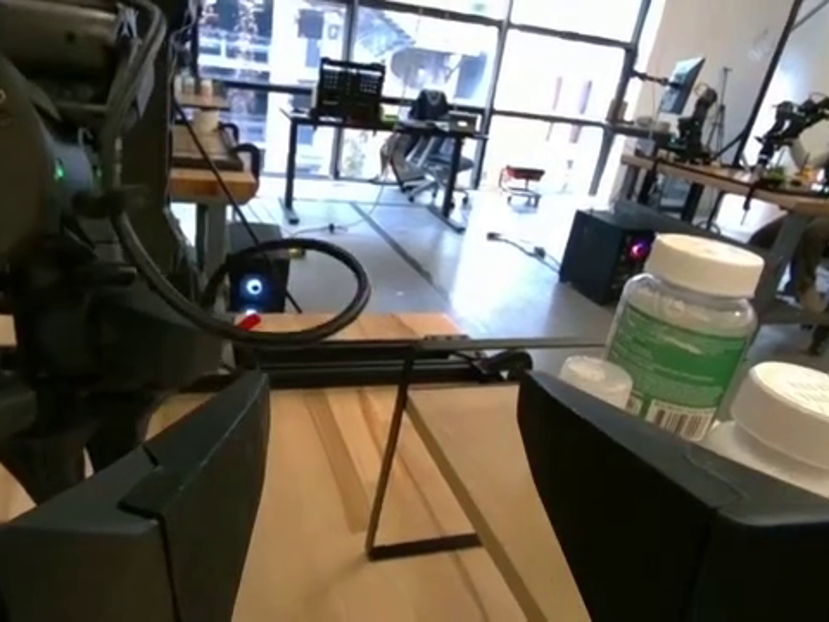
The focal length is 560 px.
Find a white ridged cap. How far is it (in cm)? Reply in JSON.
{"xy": [596, 377], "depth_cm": 25.8}
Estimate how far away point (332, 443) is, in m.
0.52
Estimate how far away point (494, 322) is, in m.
2.93
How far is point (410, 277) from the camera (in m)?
3.40
